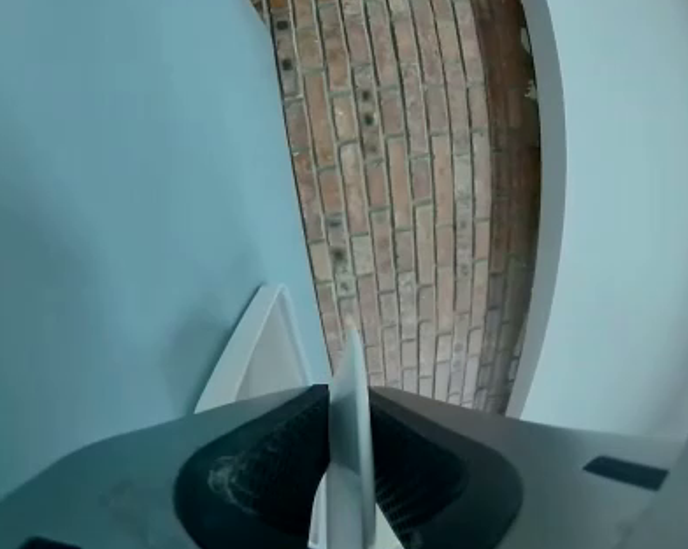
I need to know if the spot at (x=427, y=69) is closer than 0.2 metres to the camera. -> no
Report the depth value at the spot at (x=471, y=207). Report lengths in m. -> ~0.684 metres
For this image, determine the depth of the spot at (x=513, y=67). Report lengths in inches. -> ~20.9 inches
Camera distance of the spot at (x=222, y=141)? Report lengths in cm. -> ~25.2 centimetres
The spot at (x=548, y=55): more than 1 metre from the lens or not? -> no
